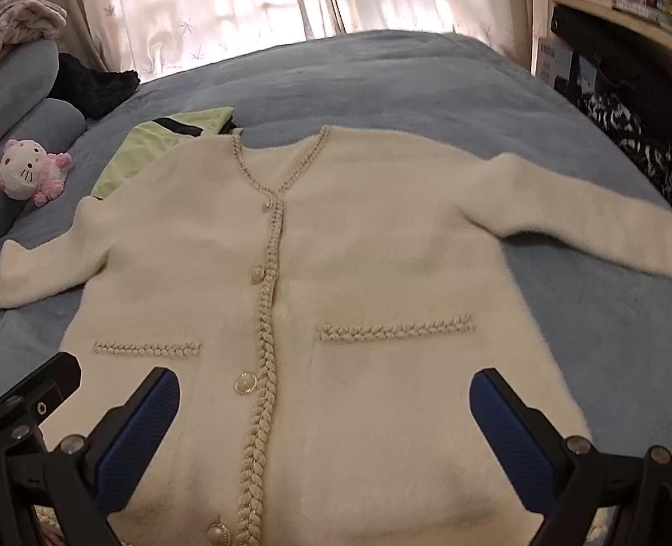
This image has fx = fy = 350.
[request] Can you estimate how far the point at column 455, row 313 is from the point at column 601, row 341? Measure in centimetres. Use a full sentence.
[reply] The real-world distance between the point at column 601, row 341 and the point at column 455, row 313 is approximately 16.5 centimeters.
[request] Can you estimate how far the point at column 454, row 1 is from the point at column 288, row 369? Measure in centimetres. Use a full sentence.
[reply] The real-world distance between the point at column 288, row 369 and the point at column 454, row 1 is approximately 149.9 centimeters.
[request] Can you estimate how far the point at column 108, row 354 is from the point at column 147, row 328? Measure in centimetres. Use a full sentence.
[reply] The real-world distance between the point at column 147, row 328 and the point at column 108, row 354 is approximately 6.1 centimeters.
